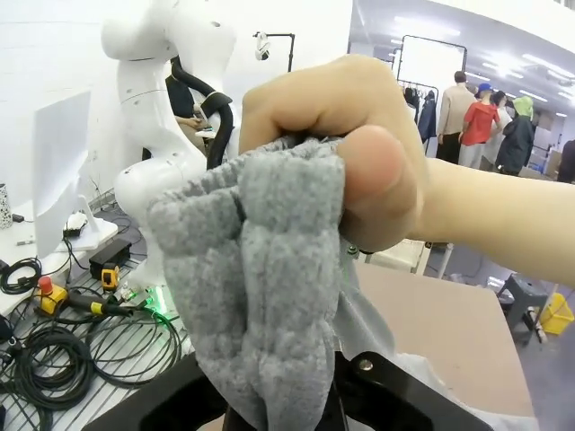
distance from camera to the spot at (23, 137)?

1.638 m, roughly.

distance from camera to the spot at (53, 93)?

1.814 m, roughly.

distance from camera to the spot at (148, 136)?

0.608 m, roughly.

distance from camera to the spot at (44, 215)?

0.610 m, roughly.

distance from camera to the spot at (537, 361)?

1.546 m, roughly.

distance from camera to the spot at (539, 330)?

1.771 m, roughly.

